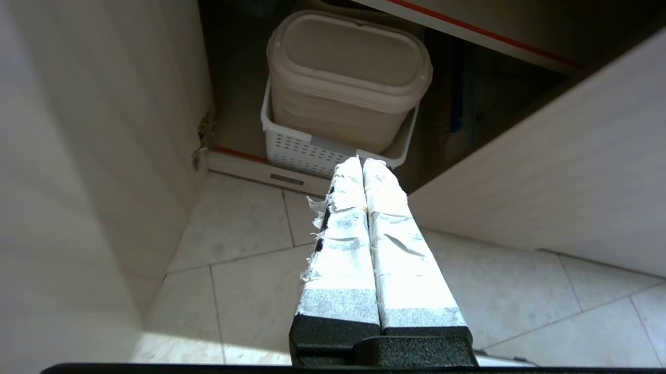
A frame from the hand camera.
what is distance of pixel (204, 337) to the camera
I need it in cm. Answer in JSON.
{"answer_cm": 66.4}
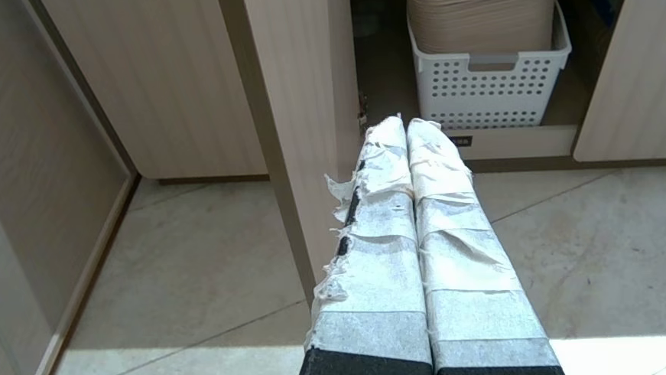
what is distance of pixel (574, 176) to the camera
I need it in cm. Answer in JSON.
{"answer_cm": 93.5}
